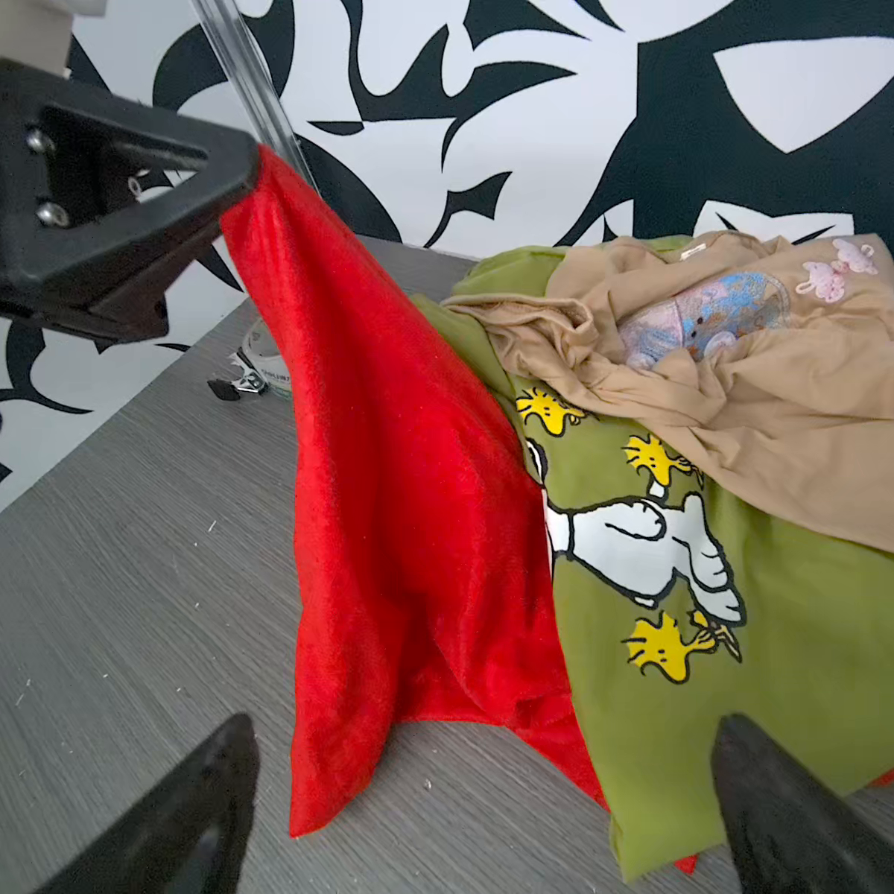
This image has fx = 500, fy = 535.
- If you stood in front of the camera looking at it, would the fabric @ (x=717, y=609) be on your left? Return JSON.
- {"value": "yes"}
- If this photo were mirrored left to right, would the part of the beige garment @ (x=876, y=436) end up on the right half? Return JSON.
- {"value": "no"}
